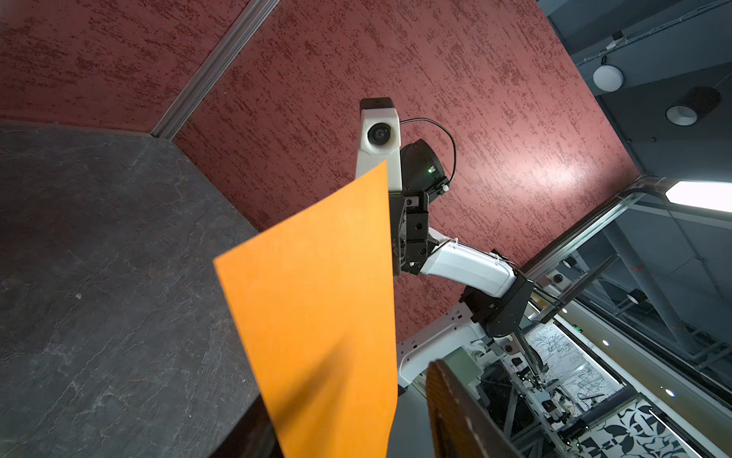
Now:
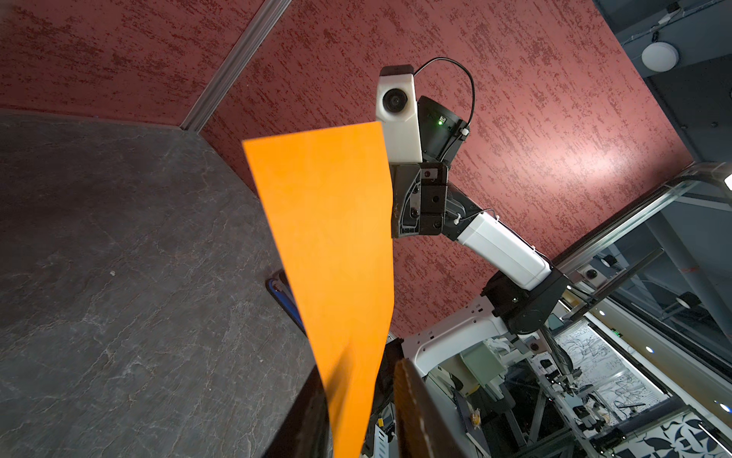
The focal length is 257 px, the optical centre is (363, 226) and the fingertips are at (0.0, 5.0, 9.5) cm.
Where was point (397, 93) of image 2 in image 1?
[382, 126]
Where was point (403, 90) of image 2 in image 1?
[388, 124]
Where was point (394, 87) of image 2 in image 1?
[380, 121]
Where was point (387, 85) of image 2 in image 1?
[372, 119]
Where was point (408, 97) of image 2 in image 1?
[393, 131]
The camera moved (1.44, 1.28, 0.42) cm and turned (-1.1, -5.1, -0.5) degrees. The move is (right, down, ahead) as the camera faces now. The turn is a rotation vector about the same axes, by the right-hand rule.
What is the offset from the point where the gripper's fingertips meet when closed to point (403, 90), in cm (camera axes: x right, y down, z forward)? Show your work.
Same point in image 1: (388, 124)
Lens distortion: small, but non-square pixels can throw off triangulation
Depth: about 22.1 cm
Right of the camera: about 3.4 cm
Down from the camera: about -11.0 cm
Offset = (right, down, depth) - fingertips = (3.4, -11.0, 22.1) - (0.0, 5.0, 9.5) = (3.4, -16.0, 12.6) cm
If I closed now, would that point be between the fingertips? no
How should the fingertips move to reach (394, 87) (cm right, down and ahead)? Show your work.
Same point in image 1: (380, 121)
Lens distortion: small, but non-square pixels can throw off triangulation
Depth: about 22.0 cm
Right of the camera: about 2.7 cm
Down from the camera: about -11.1 cm
Offset = (right, down, depth) - fingertips = (2.7, -11.1, 22.0) - (0.0, 5.0, 9.5) = (2.7, -16.1, 12.5) cm
If I closed now, would that point be between the fingertips? no
